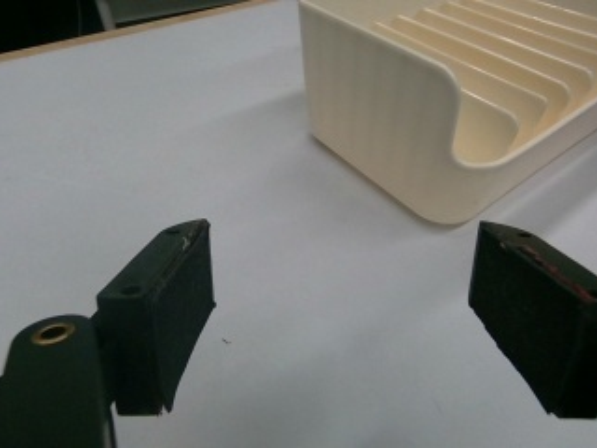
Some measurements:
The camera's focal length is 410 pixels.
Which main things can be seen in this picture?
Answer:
Gripper fingers, a ribbed plastic rack, a table
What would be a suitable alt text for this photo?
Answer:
A robot gripper's two dark fingers are open over a white table, with a cream plastic rack beyond them.
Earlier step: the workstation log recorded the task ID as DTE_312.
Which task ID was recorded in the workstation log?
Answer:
DTE_312
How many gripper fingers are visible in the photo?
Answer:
There are two gripper fingers visible.
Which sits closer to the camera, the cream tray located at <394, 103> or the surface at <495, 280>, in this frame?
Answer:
Between the cream tray located at <394, 103> and the surface at <495, 280>, the one that comes first in depth is the surface at <495, 280>.
